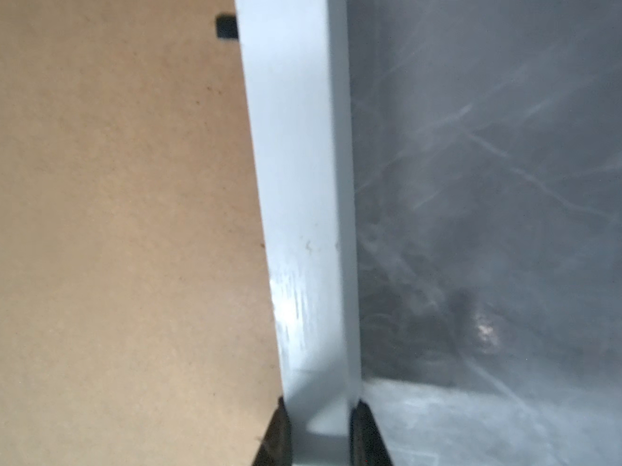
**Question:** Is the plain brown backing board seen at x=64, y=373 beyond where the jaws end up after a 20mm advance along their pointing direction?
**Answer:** yep

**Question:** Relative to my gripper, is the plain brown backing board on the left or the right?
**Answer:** left

